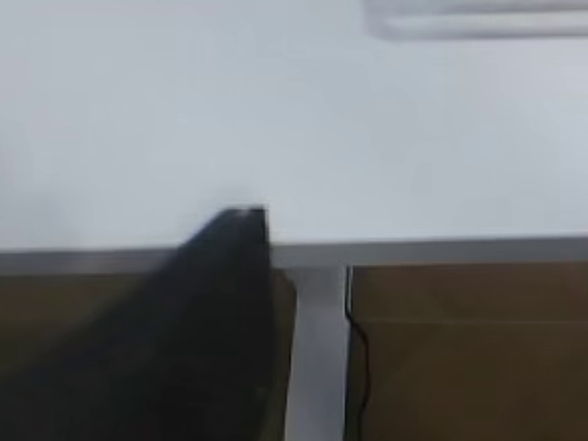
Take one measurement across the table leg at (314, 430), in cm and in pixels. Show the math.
Physical size ≈ 6.0 cm
Opposite edges: (285, 429), (343, 432)
Size in the image = sqrt((343 - 285)^2 + (432 - 429)^2) = 58 px
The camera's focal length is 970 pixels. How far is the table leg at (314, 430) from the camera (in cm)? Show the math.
Distance from the camera = focal length * physical size / size in the image = 970 * 6.0 / 58 = 100.3 cm
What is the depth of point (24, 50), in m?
0.344
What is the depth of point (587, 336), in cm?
111.4
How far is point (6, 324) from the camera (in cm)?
114.6
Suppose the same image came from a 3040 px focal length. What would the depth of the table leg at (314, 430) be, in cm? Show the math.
Distance from the camera = focal length * physical size / size in the image = 3040 * 6.0 / 58 = 314.5 cm
